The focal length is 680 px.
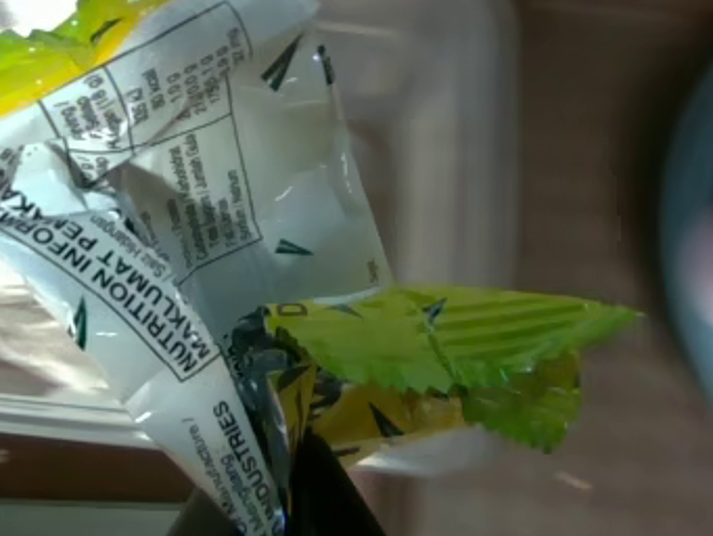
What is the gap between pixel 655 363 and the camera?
0.27m

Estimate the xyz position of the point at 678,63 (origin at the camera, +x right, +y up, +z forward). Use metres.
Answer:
(0.131, 0.084, 0.292)

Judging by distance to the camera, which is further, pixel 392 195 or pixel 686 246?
pixel 392 195

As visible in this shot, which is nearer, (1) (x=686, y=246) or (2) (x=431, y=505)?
(1) (x=686, y=246)

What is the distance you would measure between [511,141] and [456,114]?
0.09 m

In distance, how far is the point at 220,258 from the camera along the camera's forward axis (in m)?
0.09

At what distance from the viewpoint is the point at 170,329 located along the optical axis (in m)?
0.07

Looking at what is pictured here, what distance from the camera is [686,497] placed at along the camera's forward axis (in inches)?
10.35

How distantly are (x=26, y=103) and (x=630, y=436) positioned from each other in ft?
0.81

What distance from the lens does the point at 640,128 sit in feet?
0.94

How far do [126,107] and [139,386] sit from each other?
0.04 metres

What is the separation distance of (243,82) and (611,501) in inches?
8.93

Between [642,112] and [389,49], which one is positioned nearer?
[389,49]

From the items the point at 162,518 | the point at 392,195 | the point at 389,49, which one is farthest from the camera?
the point at 392,195

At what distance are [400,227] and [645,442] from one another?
11.8 centimetres

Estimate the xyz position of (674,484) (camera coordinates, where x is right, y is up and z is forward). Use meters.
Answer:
(0.112, -0.077, 0.263)

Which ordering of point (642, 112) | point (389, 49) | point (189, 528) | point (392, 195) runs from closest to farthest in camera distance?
point (189, 528) → point (389, 49) → point (392, 195) → point (642, 112)

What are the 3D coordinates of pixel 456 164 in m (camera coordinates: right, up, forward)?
(0.027, 0.029, 0.195)

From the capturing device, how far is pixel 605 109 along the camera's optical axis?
28.5 centimetres

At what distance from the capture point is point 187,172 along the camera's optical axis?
0.293ft

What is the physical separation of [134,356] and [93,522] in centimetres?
19.9

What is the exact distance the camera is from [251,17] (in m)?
0.09

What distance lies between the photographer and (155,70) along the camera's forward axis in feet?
0.27
